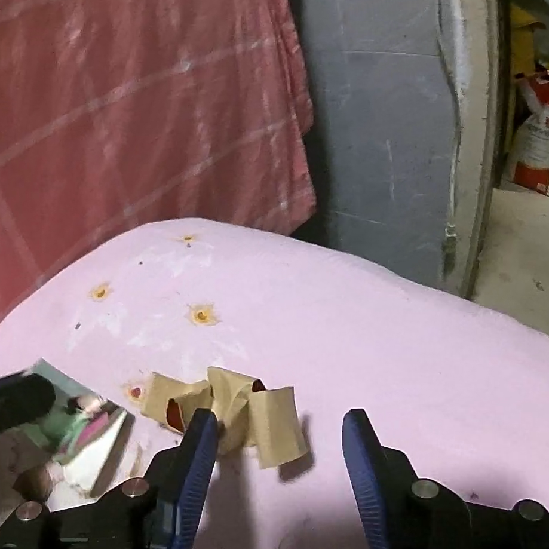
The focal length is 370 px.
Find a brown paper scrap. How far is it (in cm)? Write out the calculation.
Pixel: (273, 417)
Edge pixels: (266, 390), (283, 464)
Span in the image = sqrt((283 - 266)^2 + (464 - 390)^2) = 76 px
Physical span: about 2.5 cm
Distance = focal length * physical span / span in the image = 370 * 2.5 / 76 = 12.2 cm
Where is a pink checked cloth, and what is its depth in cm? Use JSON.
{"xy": [74, 101], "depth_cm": 21.5}
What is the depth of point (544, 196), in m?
1.030
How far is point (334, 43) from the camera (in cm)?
40.4
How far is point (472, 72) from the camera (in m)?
0.337
